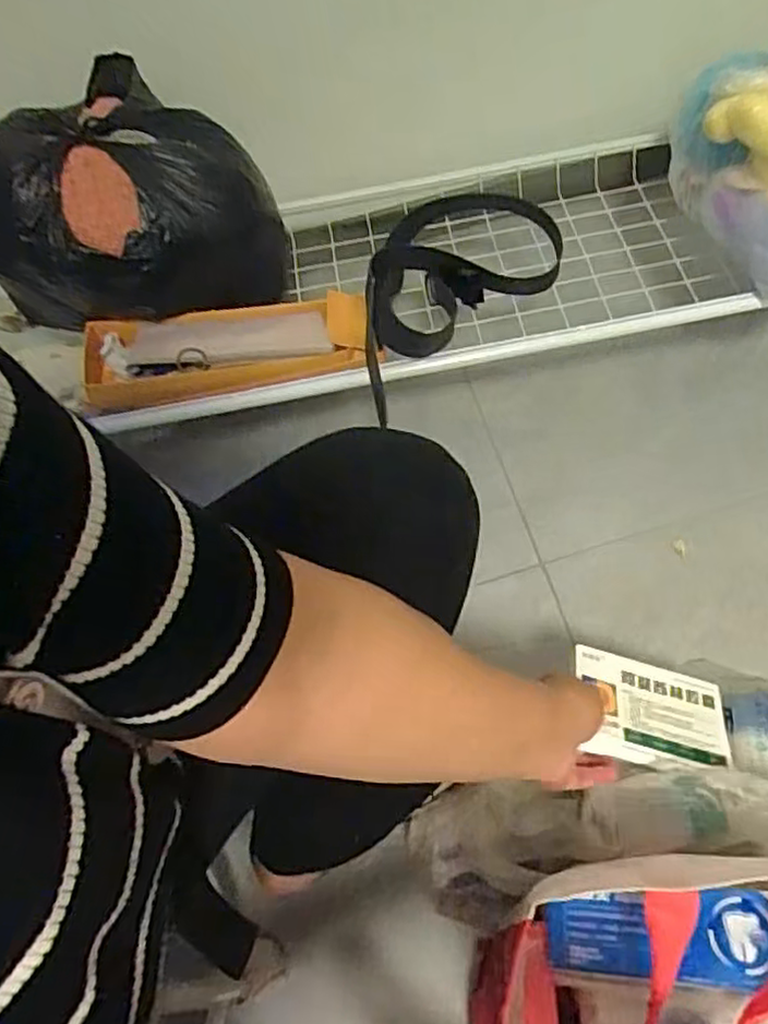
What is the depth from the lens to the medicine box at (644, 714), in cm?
59.0
